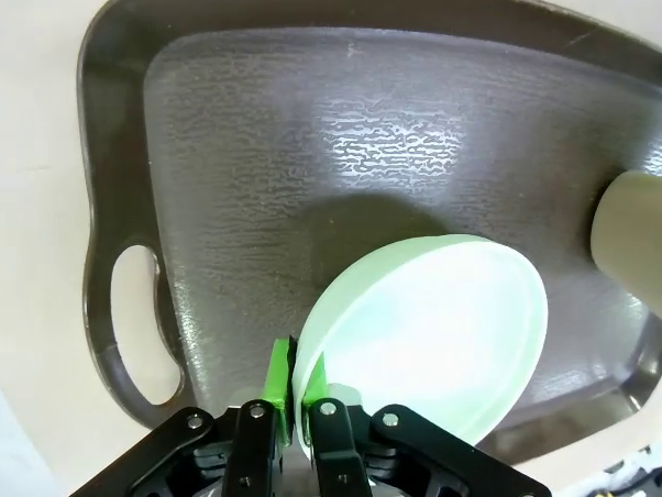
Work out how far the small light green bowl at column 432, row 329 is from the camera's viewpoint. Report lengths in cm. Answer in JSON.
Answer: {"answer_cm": 17.7}
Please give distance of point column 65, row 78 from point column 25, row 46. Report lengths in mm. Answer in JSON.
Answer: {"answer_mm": 29}
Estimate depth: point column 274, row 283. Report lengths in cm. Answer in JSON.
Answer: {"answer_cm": 18.3}
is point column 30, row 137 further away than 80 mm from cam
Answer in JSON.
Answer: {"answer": true}
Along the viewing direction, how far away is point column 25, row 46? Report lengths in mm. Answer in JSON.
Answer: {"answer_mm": 122}
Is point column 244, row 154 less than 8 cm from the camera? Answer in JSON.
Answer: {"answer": false}
